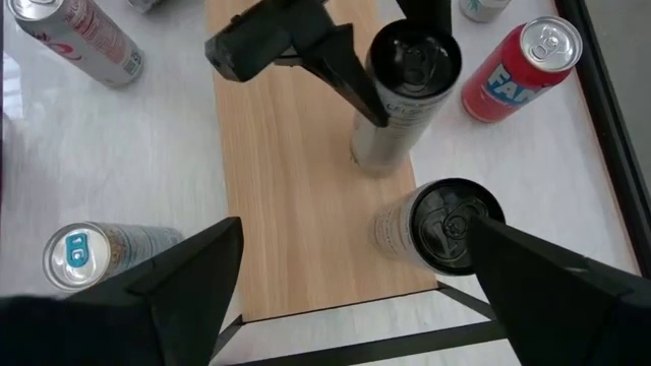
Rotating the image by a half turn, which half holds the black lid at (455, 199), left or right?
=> left
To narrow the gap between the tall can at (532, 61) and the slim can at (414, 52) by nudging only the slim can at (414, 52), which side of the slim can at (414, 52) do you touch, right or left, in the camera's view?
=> left
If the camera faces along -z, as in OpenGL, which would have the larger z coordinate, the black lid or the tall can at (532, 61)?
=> the black lid
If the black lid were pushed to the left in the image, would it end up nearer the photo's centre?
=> yes
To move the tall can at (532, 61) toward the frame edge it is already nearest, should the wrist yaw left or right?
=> left
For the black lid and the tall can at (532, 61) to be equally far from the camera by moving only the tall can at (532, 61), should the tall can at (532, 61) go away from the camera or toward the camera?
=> toward the camera
